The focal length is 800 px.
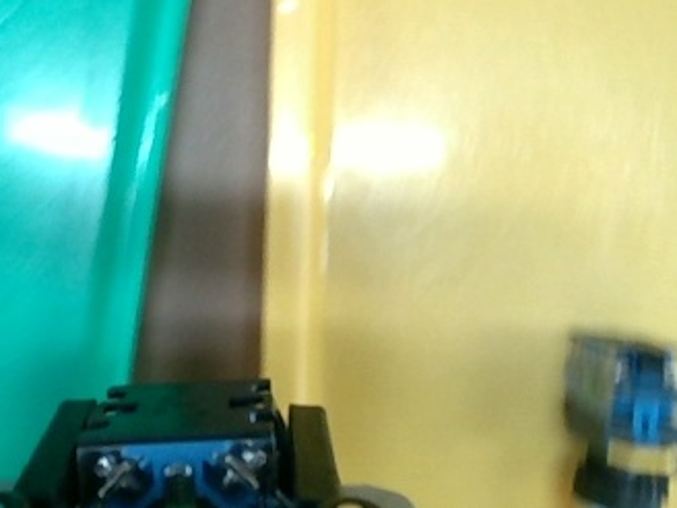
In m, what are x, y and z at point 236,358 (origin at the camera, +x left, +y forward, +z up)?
(0.039, 0.308, -0.039)

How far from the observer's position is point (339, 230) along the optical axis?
306mm

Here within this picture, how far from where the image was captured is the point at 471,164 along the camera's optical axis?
1.023ft

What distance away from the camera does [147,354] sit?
302mm

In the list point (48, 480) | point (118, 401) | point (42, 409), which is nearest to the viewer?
point (48, 480)

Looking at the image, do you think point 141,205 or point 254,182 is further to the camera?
point 254,182

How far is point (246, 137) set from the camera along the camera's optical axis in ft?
0.985

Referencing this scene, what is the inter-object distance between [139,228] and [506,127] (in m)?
0.145

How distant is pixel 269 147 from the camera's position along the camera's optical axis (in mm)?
274

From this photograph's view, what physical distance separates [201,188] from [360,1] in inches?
3.70

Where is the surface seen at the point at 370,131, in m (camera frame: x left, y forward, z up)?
(-0.012, 0.305, 0.047)

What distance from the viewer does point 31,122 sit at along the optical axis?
0.288 m

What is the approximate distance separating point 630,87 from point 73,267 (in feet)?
0.738

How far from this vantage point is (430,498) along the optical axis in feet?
1.057

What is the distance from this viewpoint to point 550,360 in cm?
32.4

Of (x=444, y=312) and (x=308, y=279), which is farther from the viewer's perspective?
(x=444, y=312)

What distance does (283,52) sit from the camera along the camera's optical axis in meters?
0.271

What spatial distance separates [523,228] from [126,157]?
6.01 inches

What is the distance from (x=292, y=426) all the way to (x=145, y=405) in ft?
0.091

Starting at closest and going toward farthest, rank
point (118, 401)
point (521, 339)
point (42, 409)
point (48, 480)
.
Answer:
1. point (48, 480)
2. point (118, 401)
3. point (42, 409)
4. point (521, 339)

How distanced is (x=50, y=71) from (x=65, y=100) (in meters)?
0.012

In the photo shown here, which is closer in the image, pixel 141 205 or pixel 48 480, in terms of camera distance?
pixel 48 480

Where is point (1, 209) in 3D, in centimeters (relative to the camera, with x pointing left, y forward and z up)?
(12.8, 29.0, 1.6)
